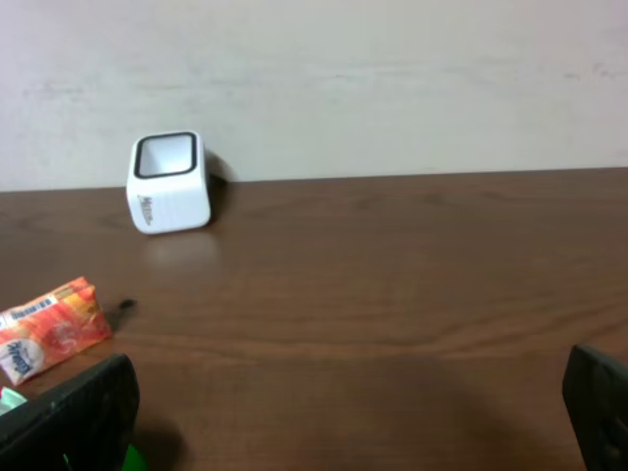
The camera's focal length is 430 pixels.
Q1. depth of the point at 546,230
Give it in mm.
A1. 434 mm

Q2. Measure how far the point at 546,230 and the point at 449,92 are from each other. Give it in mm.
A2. 213 mm

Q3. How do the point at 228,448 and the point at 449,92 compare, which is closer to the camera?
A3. The point at 228,448

